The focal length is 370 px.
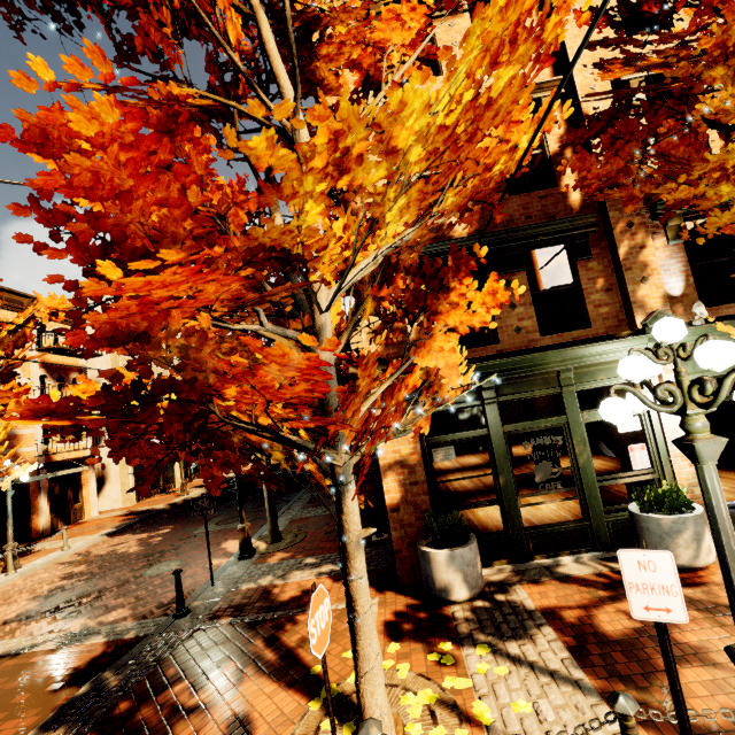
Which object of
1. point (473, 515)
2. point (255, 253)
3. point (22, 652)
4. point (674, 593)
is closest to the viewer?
point (255, 253)

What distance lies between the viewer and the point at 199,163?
1.58 meters

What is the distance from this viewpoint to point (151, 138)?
1.46 metres

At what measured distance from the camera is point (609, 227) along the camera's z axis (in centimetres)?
727

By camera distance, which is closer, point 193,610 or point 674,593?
point 674,593

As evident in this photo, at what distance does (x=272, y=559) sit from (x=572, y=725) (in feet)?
24.4

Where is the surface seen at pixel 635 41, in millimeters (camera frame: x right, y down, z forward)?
(3996, -4852, 5477)

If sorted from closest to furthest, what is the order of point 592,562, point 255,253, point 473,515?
point 255,253
point 592,562
point 473,515

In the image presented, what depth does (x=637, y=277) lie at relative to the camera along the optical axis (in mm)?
7043

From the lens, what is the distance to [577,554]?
6812mm

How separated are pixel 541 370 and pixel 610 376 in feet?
4.51

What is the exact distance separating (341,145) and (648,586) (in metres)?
3.53

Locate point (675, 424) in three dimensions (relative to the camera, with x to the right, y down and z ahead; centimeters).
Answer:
(574, 106, 684)

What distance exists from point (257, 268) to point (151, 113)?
209 cm

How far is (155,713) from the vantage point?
4809 mm

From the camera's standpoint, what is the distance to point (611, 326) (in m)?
7.22

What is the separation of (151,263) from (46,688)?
8.40 meters

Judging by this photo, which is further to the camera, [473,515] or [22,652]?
[473,515]

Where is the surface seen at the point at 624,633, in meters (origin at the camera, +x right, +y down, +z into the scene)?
(3.31, 3.43, 4.74)

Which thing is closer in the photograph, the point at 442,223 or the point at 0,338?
the point at 442,223

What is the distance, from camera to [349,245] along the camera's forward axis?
14.4ft

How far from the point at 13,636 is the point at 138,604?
2.40 m

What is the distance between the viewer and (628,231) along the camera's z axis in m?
7.14
